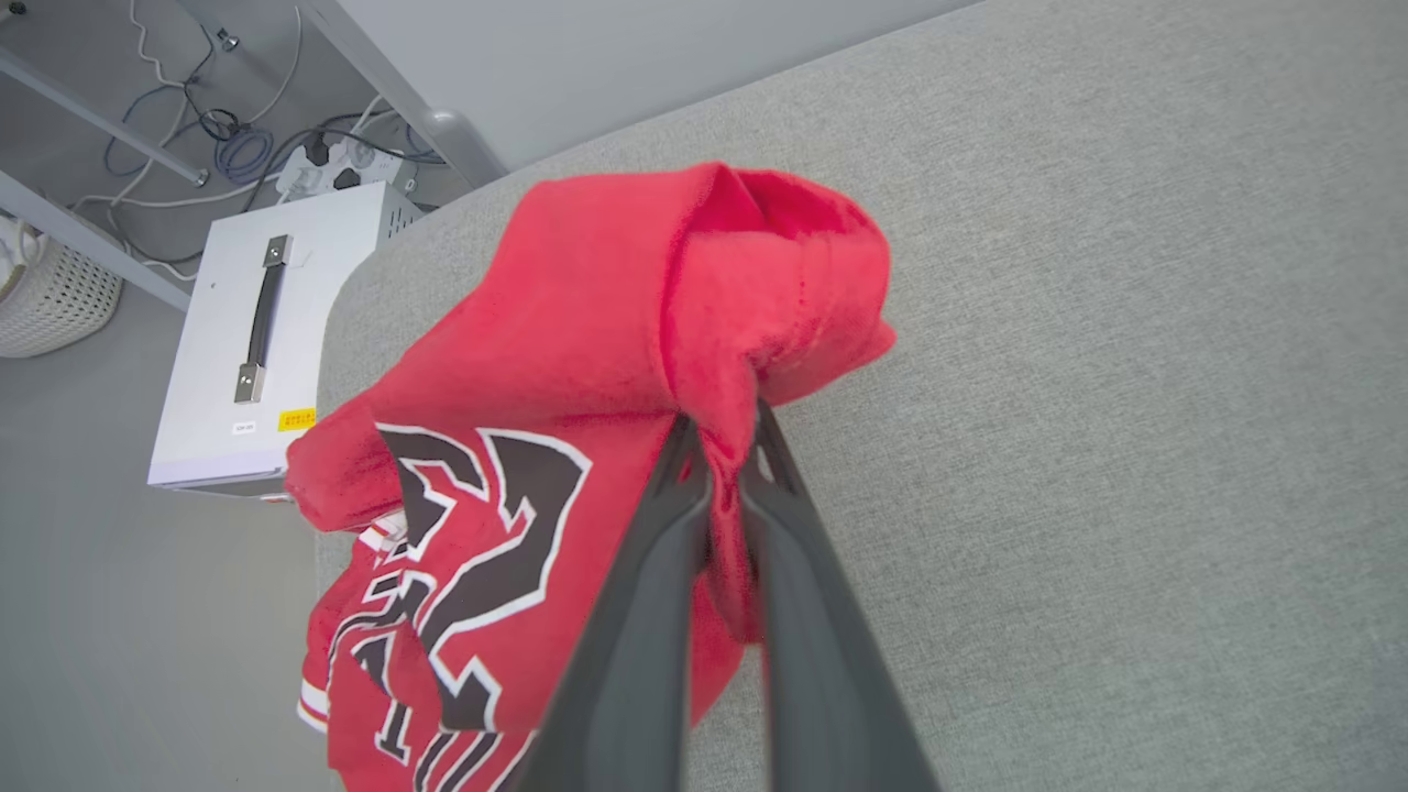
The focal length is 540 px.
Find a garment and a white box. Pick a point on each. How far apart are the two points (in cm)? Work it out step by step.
Garment: pixel (466, 441), depth ≈ 13.4 cm
White box: pixel (222, 443), depth ≈ 54.4 cm
Gap across the image ≈ 44.5 cm
Depth gap = 54.4 - 13.4 = 41.0 cm
Distance = √(gap across the image² + depth gap²) = √(44.5² + 41.0²) = 60.5 cm
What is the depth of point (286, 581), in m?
0.689
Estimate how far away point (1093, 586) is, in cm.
19.4
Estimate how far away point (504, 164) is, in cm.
59.9
